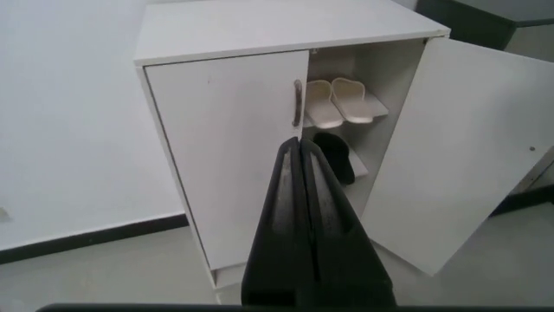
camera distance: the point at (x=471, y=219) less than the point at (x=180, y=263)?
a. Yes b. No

a.

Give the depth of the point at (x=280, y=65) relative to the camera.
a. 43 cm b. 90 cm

a.

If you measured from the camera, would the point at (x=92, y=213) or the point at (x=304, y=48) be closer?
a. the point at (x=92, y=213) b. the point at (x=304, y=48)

b.

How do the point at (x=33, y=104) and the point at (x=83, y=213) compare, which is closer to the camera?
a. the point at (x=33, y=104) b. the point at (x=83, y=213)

a.

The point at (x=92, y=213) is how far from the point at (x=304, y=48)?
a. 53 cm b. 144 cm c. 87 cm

c.

